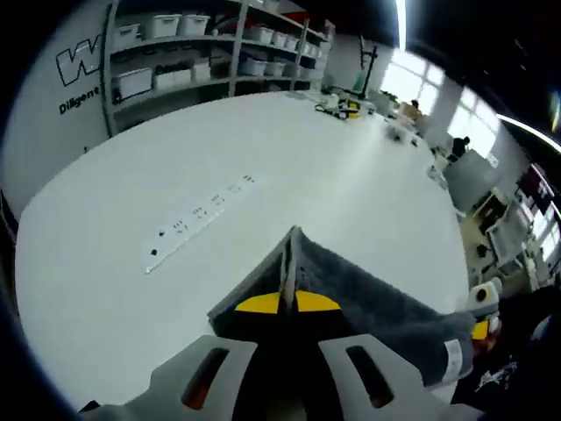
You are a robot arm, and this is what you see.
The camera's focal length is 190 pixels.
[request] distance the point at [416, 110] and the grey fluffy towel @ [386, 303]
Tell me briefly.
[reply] Looks like 4.080 m.
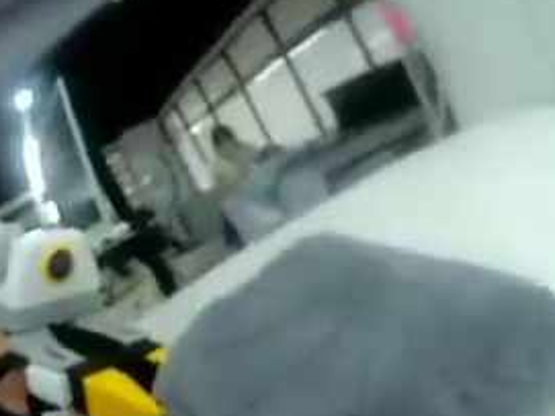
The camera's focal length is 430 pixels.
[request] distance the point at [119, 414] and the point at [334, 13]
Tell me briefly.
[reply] Looks like 4.214 m.
